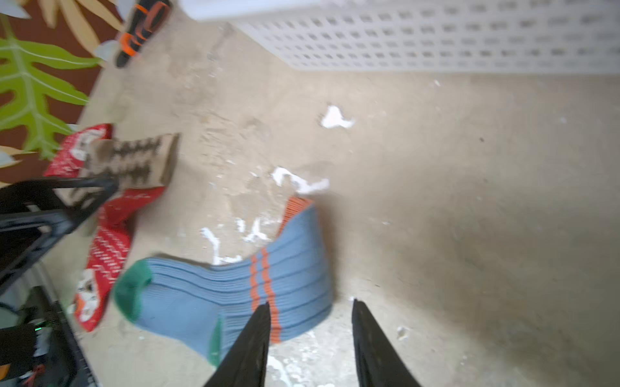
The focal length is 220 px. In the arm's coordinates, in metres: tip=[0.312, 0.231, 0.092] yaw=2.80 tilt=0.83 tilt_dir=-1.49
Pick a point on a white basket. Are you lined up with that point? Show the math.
White basket: at (558, 36)
Spot straight below the gripper: (352, 292)
Error right in the picture ≈ 0.120 m
Error up in the picture ≈ 0.121 m
Picture right, in the arm's axes = (cos(yaw), sin(yaw)) = (cos(2.80), sin(2.80)) = (-0.942, 0.335)
Picture up, in the arm's axes = (-sin(yaw), cos(yaw)) = (-0.335, -0.942)
Move = error right * picture right + error up * picture up = 0.120 * (-0.942, 0.335) + 0.121 * (-0.335, -0.942) = (-0.154, -0.074) m
New position = tip + move = (0.312, 0.231) + (-0.154, -0.074) = (0.158, 0.157) m
Distance to move = sqrt((-0.154)^2 + (-0.074)^2) = 0.171 m
Lined up (within 0.02 m)? 0.171 >= 0.02, so no
